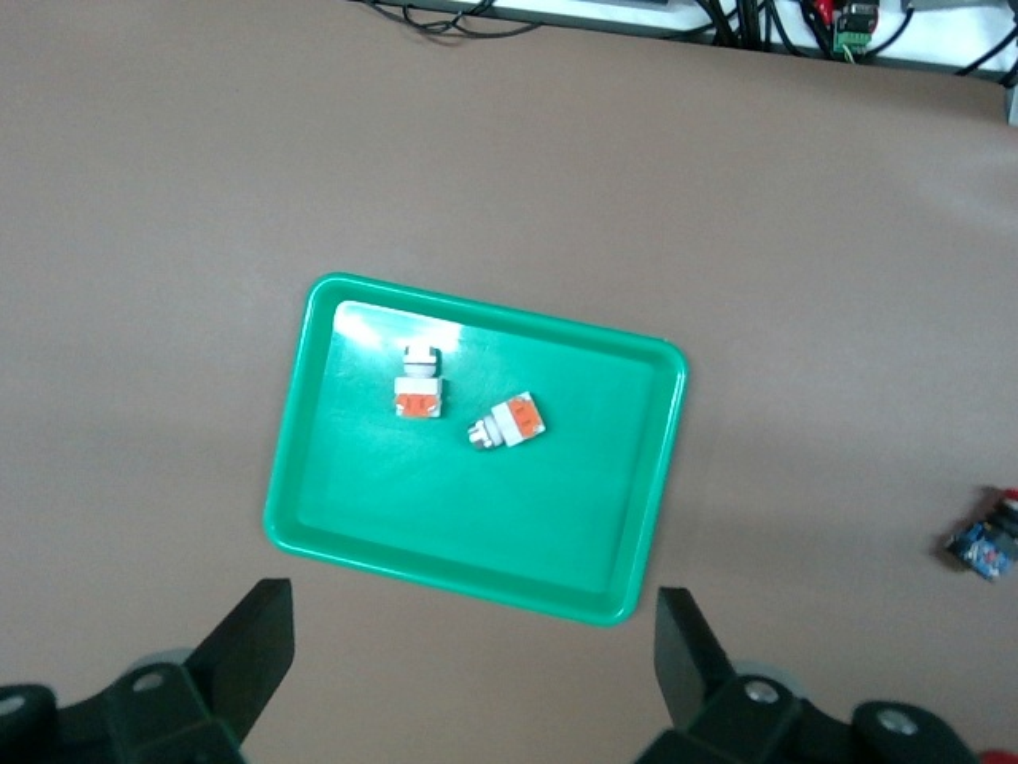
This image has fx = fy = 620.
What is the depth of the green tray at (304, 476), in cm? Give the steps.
True size ≈ 33.5 cm
Opposite edges: (285, 410), (662, 489)
Size in the image = √((662 - 285)² + (489 - 410)²) = 385 px
Distance from the camera = focal length × true size / size in the image = 620 × 33.5 / 385 = 53.9 cm
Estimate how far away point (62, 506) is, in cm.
57.6
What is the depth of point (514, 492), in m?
0.558
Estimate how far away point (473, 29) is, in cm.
54.9
